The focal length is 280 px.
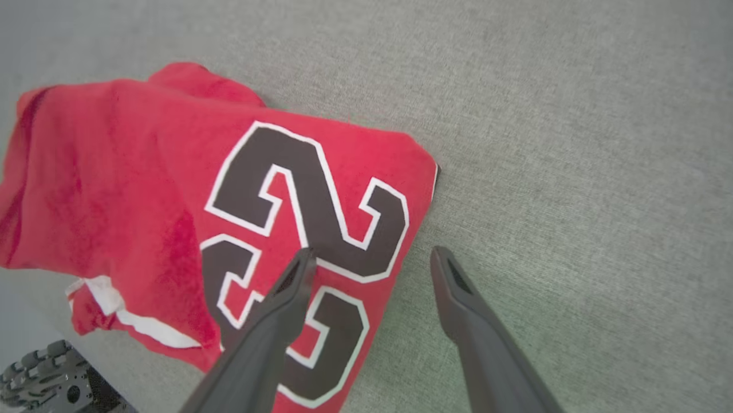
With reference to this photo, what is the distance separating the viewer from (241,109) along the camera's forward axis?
0.125 meters

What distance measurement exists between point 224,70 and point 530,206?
0.727ft

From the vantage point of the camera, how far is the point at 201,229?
11.6 cm

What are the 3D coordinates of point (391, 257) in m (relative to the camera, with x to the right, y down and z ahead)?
(0.011, 0.022, 0.121)

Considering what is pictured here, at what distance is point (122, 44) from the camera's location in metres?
0.239

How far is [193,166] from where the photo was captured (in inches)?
4.61

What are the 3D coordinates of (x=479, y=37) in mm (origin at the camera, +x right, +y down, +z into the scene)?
(73, -108, 181)

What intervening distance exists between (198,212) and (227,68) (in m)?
0.140

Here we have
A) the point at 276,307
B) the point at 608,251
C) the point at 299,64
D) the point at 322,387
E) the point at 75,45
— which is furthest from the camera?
the point at 75,45

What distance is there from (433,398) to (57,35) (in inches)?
18.03

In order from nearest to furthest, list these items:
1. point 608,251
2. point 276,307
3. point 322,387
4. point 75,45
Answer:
point 276,307 < point 322,387 < point 608,251 < point 75,45

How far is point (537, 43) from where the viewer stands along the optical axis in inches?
6.86

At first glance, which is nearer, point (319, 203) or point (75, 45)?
point (319, 203)

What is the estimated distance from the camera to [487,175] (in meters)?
0.154

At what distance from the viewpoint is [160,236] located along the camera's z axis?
0.431ft

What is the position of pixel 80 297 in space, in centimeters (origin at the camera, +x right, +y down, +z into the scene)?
(-15.6, 5.0, 14.8)

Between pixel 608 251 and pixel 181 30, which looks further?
pixel 181 30

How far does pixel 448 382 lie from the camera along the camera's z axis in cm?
13.8

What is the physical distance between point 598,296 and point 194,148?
19.6 cm

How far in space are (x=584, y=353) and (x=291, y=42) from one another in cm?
25.3

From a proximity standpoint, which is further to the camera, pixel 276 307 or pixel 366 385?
pixel 366 385

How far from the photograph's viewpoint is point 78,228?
0.138 m

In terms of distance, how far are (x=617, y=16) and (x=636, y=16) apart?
0.013 meters
